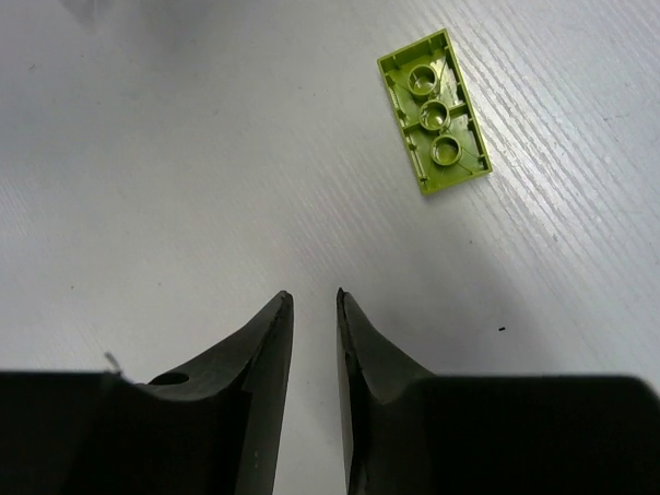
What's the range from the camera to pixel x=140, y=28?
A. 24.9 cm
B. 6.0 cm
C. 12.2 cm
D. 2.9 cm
A
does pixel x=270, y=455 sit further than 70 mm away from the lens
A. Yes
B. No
A
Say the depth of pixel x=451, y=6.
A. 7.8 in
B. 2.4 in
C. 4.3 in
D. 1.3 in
A
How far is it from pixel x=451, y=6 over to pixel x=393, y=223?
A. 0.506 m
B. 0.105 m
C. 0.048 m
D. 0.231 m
B
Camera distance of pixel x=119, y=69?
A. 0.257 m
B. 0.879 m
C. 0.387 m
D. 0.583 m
A
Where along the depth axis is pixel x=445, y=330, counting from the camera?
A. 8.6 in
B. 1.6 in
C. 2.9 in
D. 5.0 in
A
